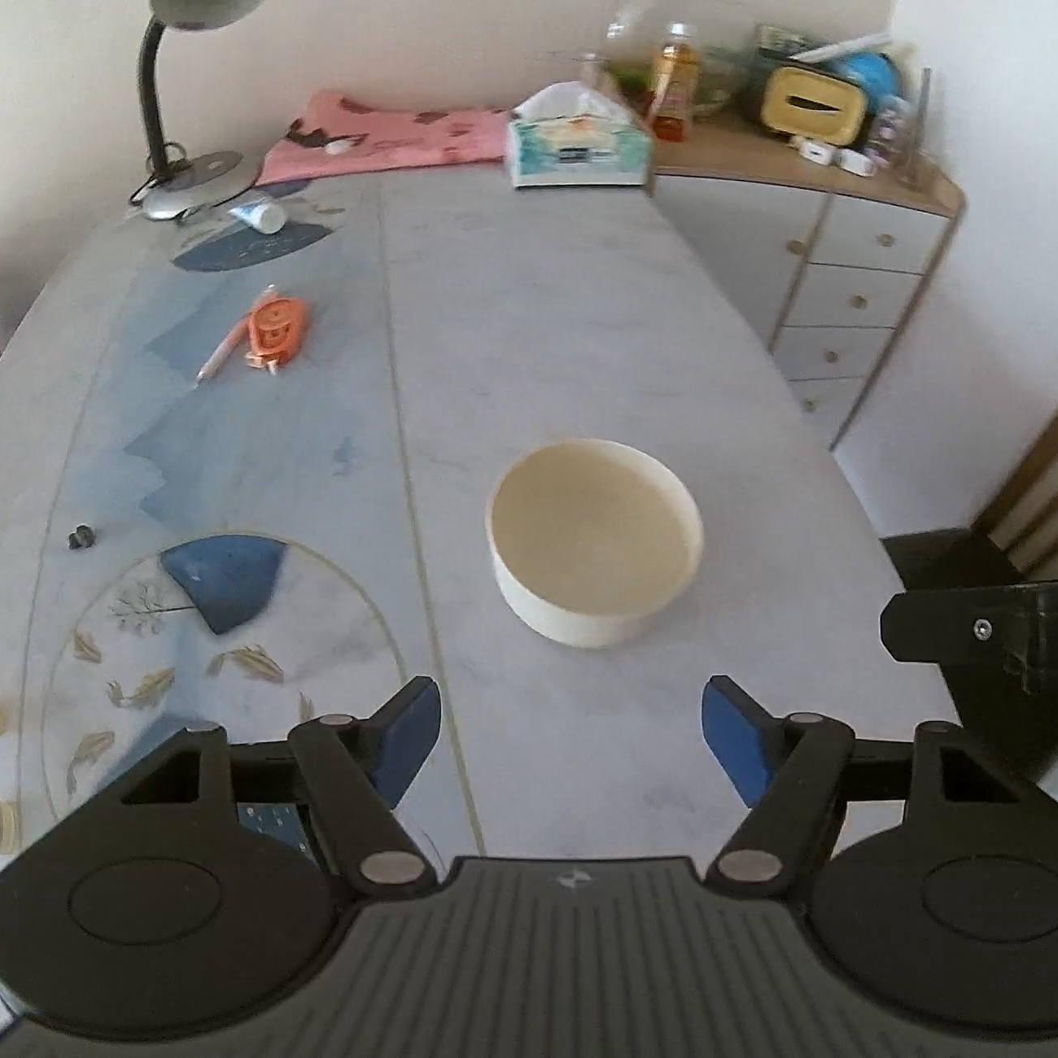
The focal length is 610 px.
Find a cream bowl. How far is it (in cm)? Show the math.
Position in the image: (596, 549)
Opposite edges: (509, 608), (667, 467)
Size in the image = √((667 - 509)² + (608 - 467)²) = 212 px
Physical size ≈ 11.5 cm
Depth = focal length · physical size / size in the image = 610 · 11.5 / 212 = 33.1 cm
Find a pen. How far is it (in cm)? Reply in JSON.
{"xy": [222, 350], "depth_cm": 42.9}
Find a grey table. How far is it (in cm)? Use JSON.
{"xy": [545, 325], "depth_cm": 48.6}
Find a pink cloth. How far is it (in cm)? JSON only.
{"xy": [391, 135], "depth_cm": 70.5}
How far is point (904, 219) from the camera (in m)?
0.795
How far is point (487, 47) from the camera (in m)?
0.713
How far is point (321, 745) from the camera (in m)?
0.086
